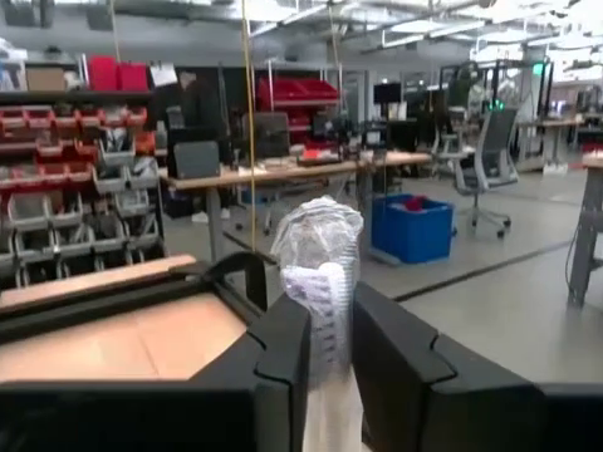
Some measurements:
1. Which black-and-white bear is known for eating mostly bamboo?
The giant panda eats mostly bamboo.
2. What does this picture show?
A gripper holds a whitish item in clear wrapping in a workshop with desks, office chairs and shelves of red and grey bins.
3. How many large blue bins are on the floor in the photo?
There is one large blue bin on the floor.
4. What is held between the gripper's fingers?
The gripper is holding a whitish object that looks wrapped in clear plastic.
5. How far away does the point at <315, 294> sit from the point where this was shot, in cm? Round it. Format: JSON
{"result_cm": 9}
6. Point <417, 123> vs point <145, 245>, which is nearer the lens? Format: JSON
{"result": "point <145, 245>"}
